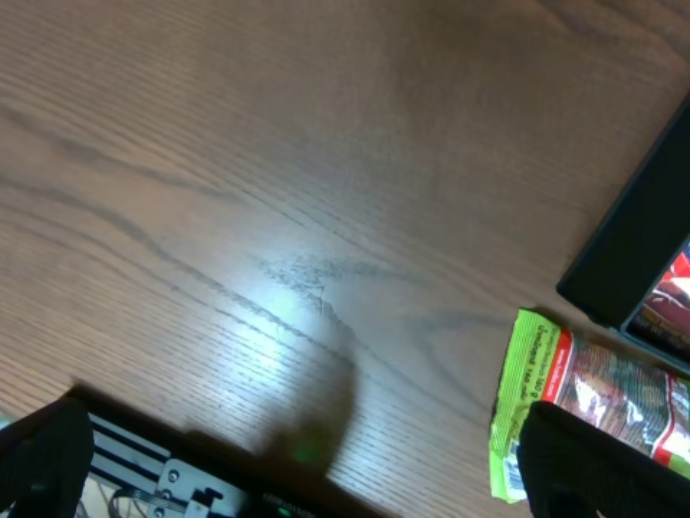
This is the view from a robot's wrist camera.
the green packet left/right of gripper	right
